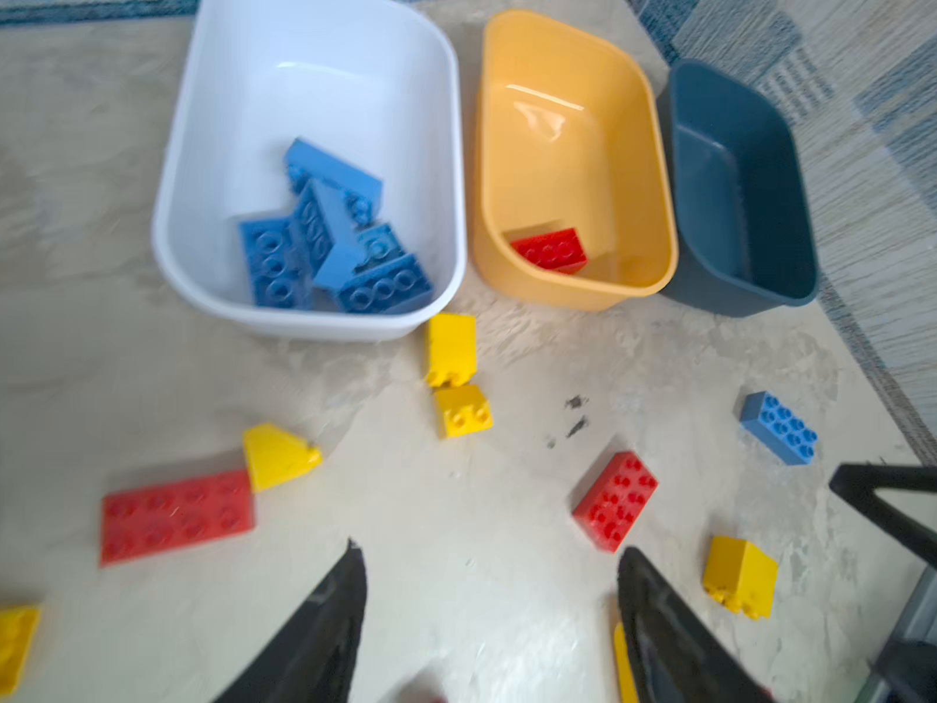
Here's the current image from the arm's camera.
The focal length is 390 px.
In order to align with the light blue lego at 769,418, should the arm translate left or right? Right
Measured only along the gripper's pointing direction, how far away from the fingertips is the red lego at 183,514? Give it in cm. 8.7 centimetres
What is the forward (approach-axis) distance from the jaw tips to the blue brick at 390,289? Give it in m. 0.200 metres
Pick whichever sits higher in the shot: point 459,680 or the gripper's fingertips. The gripper's fingertips
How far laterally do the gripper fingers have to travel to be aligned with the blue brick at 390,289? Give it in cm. Left 6.7 centimetres
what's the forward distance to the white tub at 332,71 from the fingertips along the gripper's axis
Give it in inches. 12.8 inches
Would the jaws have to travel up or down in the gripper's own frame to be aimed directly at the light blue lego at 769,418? Down
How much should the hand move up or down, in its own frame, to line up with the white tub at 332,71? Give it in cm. Up 12.7 centimetres
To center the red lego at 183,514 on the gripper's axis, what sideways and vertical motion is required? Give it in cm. Left 15.9 centimetres, then down 8.2 centimetres
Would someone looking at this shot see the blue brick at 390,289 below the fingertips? No
